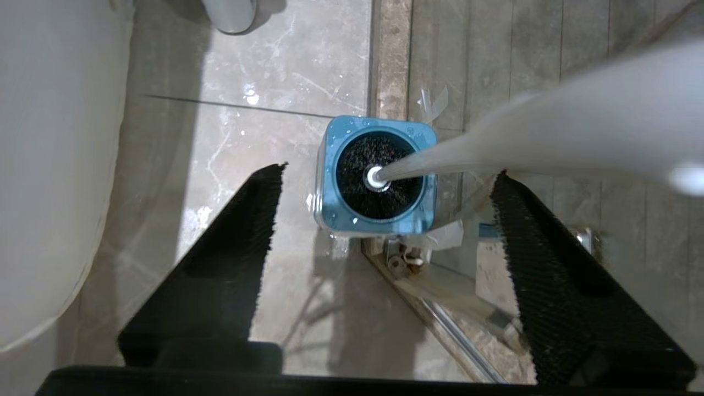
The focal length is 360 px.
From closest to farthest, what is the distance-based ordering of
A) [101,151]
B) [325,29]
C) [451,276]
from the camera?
[451,276] < [101,151] < [325,29]

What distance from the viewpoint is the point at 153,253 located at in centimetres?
42.9

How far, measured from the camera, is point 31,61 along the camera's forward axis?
10.83 inches

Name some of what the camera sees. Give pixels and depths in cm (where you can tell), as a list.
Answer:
- toilet brush (550, 137)
- holder (376, 175): 31.4 cm

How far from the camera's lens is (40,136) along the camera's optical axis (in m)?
0.296

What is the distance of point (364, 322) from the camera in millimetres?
478

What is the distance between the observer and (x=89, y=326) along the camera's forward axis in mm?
416

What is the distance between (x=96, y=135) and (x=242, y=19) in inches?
8.17

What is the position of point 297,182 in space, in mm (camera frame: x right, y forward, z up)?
(-66, 461, 26)

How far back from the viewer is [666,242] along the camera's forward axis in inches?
21.36

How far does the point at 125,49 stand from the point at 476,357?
569 millimetres

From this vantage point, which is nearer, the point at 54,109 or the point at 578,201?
the point at 54,109

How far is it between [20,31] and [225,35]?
0.217m

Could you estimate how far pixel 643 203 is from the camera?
53.5cm

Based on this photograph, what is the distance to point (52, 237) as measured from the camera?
1.111 feet

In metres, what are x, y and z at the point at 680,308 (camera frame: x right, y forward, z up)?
(0.523, 0.545, -0.166)

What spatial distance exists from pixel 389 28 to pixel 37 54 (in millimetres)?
353

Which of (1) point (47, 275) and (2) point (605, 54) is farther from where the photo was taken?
(2) point (605, 54)
